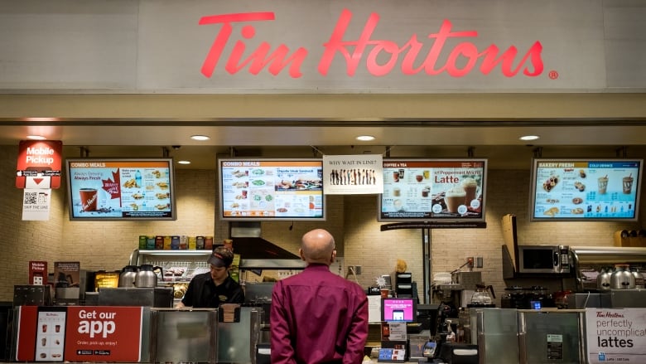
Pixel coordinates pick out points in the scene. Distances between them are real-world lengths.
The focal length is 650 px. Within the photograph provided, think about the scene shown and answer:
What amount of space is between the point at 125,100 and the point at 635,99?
14.2 feet

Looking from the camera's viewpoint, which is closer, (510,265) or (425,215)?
(425,215)

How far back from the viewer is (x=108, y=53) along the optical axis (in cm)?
551

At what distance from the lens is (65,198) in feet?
33.3

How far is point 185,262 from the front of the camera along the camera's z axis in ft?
30.9

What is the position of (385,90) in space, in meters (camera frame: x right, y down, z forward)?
(0.53, -0.77, 5.49)

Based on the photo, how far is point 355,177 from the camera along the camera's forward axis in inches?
259

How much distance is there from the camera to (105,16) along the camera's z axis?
5.52 metres

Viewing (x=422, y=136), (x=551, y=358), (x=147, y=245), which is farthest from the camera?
(x=147, y=245)

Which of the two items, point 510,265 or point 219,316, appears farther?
point 510,265

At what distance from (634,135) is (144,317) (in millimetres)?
4666

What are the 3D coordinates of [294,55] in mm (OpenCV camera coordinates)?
(-241, -1063, 5488)

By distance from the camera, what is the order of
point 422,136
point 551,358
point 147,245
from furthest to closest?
point 147,245
point 422,136
point 551,358

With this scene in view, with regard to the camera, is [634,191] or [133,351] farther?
[634,191]

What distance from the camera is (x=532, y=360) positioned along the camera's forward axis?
4.97 m

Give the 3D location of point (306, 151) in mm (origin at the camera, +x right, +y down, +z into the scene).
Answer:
(-222, -421, 8930)

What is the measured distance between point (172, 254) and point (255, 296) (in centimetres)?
272

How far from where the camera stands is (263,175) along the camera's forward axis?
680 cm

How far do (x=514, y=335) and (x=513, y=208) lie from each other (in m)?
6.08

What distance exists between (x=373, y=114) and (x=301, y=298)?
2.41 meters

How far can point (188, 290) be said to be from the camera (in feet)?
20.3

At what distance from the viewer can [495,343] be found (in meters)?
5.02

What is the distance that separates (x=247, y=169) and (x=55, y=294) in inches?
94.7
